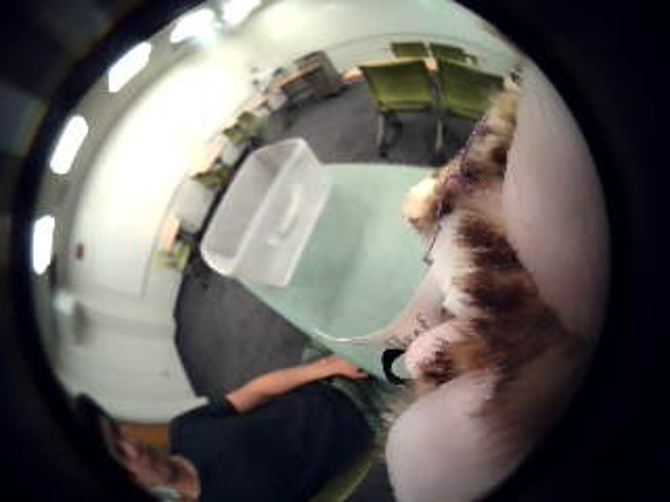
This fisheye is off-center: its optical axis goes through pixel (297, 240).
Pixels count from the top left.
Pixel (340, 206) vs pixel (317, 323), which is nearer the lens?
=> Pixel (317, 323)
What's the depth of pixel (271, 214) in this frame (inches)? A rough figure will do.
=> 12in
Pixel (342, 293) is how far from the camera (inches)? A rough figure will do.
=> 12in
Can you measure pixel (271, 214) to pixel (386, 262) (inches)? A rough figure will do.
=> 10in
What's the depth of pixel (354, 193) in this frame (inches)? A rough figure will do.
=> 15in
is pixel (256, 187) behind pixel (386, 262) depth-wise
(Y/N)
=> Y
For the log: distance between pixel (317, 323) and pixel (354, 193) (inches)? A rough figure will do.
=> 13in
